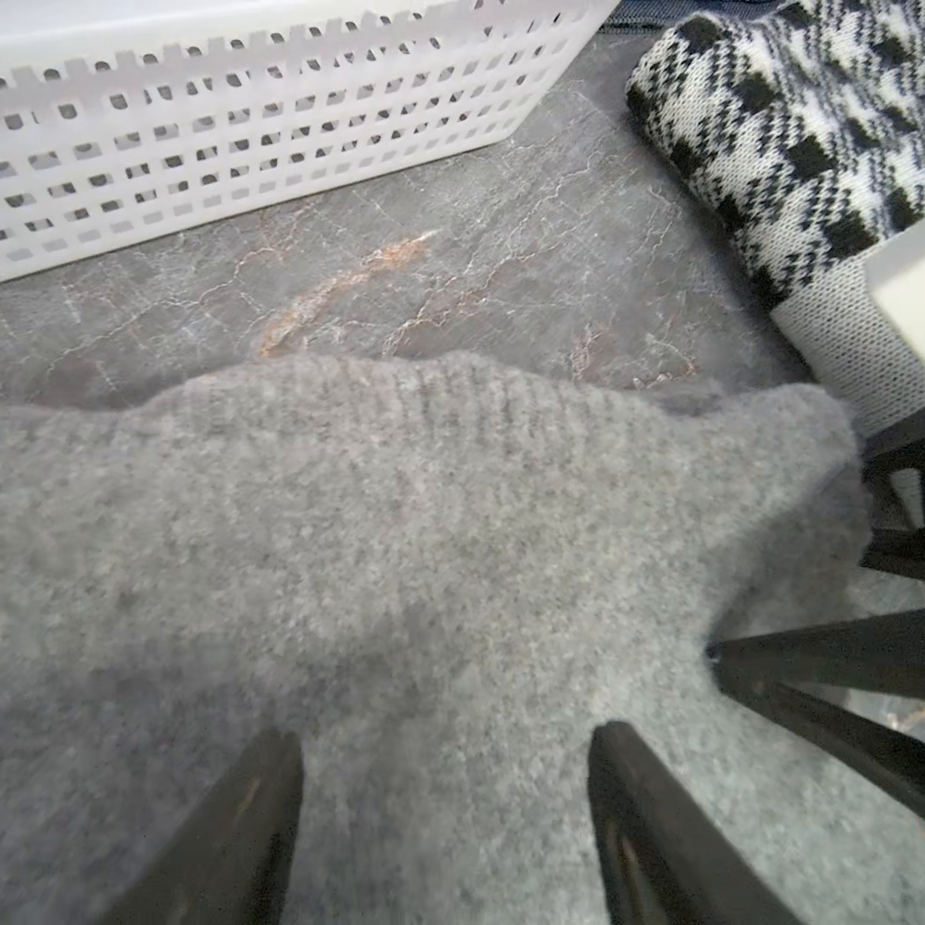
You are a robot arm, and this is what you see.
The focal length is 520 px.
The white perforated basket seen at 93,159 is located 16.8 centimeters from the end effector's fingertips.
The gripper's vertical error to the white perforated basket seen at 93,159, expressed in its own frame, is 9.2 centimeters up.
